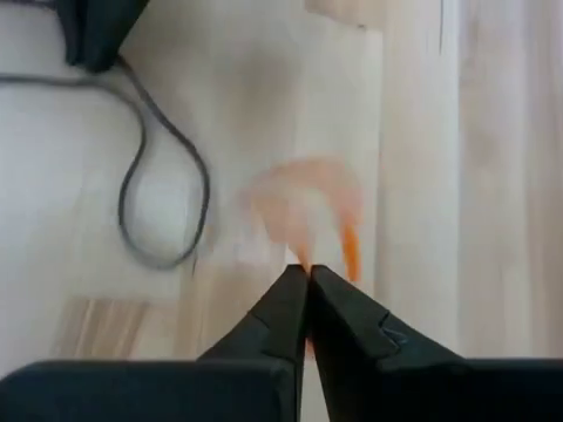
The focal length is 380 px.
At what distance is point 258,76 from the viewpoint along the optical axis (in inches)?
6.80

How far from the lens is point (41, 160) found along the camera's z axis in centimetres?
14.3

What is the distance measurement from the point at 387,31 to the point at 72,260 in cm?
18.2

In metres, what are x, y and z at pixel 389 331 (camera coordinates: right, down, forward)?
(0.019, 0.021, 0.067)

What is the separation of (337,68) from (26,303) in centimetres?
16.6

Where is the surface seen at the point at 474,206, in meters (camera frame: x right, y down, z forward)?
(0.099, -0.002, 0.197)

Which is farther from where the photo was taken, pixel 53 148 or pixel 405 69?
pixel 405 69

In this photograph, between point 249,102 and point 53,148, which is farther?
point 249,102

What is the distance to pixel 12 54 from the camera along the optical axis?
145 millimetres

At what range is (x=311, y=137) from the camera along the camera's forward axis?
17.6 centimetres

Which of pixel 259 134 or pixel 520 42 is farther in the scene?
pixel 520 42

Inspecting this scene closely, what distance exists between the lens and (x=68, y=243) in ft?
0.468

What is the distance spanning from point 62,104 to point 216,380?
151 mm

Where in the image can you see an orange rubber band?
(307, 217)

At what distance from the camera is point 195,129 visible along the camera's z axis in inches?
6.36

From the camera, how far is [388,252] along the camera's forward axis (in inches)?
7.08

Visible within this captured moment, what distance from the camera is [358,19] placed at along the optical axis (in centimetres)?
19.1

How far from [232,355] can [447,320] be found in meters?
0.157
